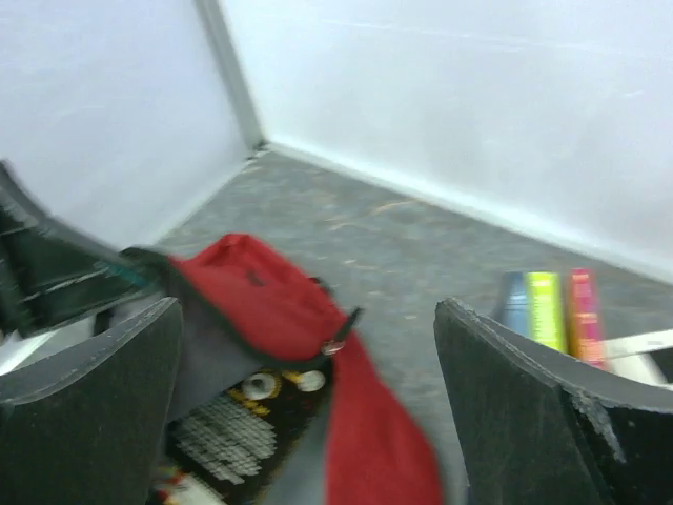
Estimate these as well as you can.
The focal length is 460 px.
<question>In this picture, how far from the camera is the surface at (644, 389)? Round it.</question>
<answer>The surface at (644, 389) is at a depth of 0.08 meters.</answer>
<question>How far off is the surface at (162, 481) from whoever took this picture? Round it.</question>
<answer>The surface at (162, 481) lies at roughly 0.43 meters from the camera.</answer>
<question>Is the surface at (300, 301) less than 1.1 meters out from the lens? Return a boolean.</question>
<answer>True</answer>
<question>What's the depth of the surface at (327, 225) in this frame? Round it.</question>
<answer>Seen from the camera, the surface at (327, 225) lies at a depth of 0.69 meters.</answer>
